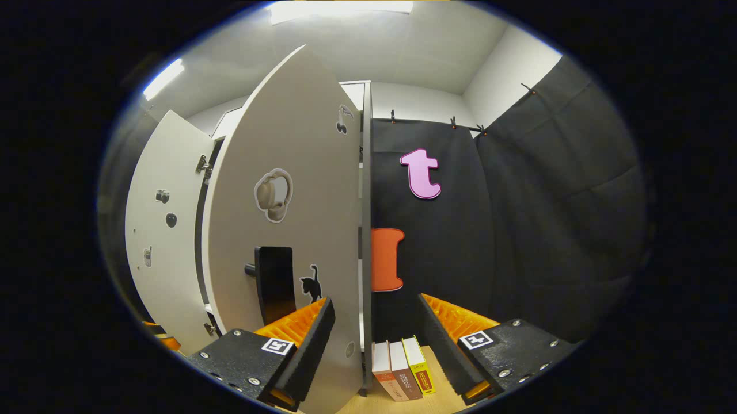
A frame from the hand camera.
### What's the z-distance of pixel (442, 90) from the camera?
(A) 1621 mm
(B) 847 mm
(A) 1621 mm

### Find the depth of pixel (409, 183).
(A) 481 mm
(B) 2365 mm
(C) 818 mm
(D) 1391 mm
(C) 818 mm

### Pixel (288, 332) or pixel (388, 302), farther from camera?
(A) pixel (288, 332)
(B) pixel (388, 302)
(B) pixel (388, 302)

### For this image, determine the depth of pixel (463, 305).
(A) 614 mm
(B) 420 mm
(A) 614 mm

### From this vantage point, how far off is pixel (452, 111)?
(A) 1484 mm
(B) 2511 mm
(A) 1484 mm

### Tell me the distance from the viewpoint to pixel (517, 213).
(A) 279 mm
(B) 411 mm
(C) 606 mm
(C) 606 mm

### How far do you reckon pixel (288, 332) is from pixel (409, 183)?
(A) 7775 mm
(B) 1715 mm
(C) 3651 mm
(D) 805 mm
(D) 805 mm

